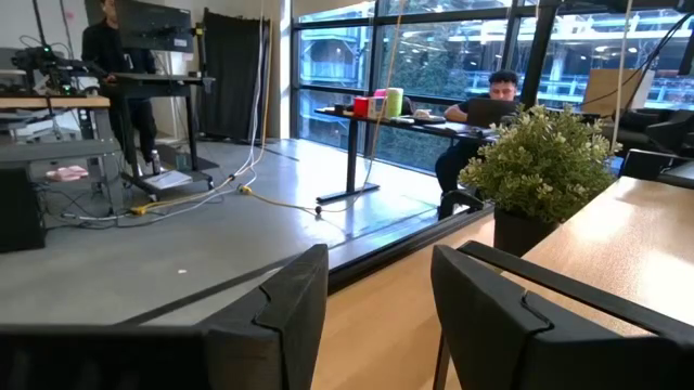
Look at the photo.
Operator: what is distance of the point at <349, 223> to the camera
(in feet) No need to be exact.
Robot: 9 ft
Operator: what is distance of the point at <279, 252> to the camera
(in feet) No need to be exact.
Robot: 7 ft
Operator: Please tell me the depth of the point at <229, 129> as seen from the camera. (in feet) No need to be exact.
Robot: 16 ft
